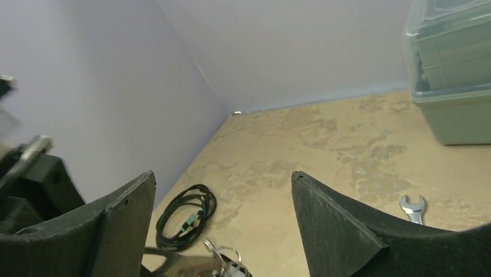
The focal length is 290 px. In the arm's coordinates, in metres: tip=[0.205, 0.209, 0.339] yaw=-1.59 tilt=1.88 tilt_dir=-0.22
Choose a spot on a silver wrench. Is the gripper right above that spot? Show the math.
Silver wrench: pixel (413, 209)
Spot straight below the gripper: below the image
Error right in the image ~ 0.118 m
Error up in the image ~ 0.197 m
Image right, in the arm's axes = (cos(yaw), sin(yaw)) = (cos(-1.59), sin(-1.59)) = (-0.019, -1.000)
Image up, in the arm's axes = (-sin(yaw), cos(yaw)) = (1.000, -0.019)
Move = error right * image right + error up * image up = 0.118 * (-0.019, -1.000) + 0.197 * (1.000, -0.019) = (0.195, -0.122) m
Goal = tip + move = (0.205, 0.209) + (0.195, -0.122) = (0.400, 0.087) m
Distance to move = sqrt(0.195**2 + (-0.122)**2) = 0.230 m
Lined up (within 0.02 m)? 0.230 >= 0.02, so no
